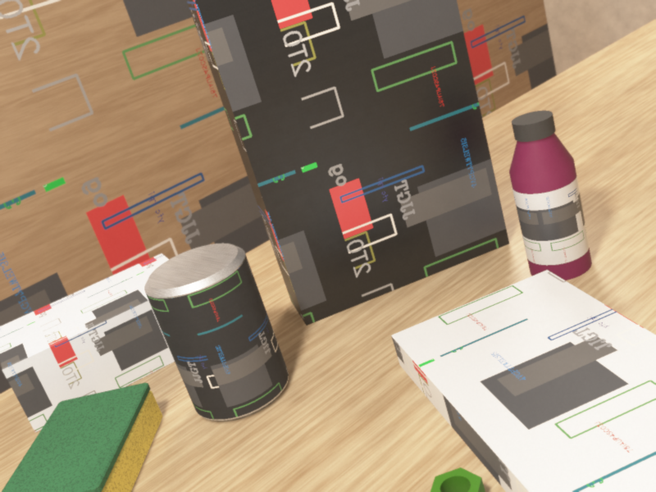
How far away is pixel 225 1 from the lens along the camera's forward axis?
1.813 feet

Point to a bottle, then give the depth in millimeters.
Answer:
(548,198), 568 millimeters

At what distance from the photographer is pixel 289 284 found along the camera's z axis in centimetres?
65.3

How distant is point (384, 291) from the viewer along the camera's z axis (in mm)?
658

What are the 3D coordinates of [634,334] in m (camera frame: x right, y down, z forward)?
(0.183, 0.053, 0.460)

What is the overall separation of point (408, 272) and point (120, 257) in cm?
49.6

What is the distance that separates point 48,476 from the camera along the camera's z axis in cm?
49.3

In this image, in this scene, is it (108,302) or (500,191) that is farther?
(500,191)

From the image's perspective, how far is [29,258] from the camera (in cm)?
94.5

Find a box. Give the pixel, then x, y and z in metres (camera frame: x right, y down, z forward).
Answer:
[84, 343], at (-0.195, 0.079, 0.618)

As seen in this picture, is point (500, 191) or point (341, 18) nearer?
point (341, 18)

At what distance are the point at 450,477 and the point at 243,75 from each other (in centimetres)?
32.3

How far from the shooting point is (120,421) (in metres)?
0.529

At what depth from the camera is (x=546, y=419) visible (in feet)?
1.357

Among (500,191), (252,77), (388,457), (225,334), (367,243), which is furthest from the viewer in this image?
(500,191)

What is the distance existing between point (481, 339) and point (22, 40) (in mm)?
682

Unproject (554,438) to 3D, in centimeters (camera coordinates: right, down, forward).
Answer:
(11.7, 9.9, 39.9)

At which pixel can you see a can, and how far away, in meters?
(218, 331), 0.519 meters

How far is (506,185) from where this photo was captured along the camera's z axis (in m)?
0.805

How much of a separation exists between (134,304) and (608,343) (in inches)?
14.53
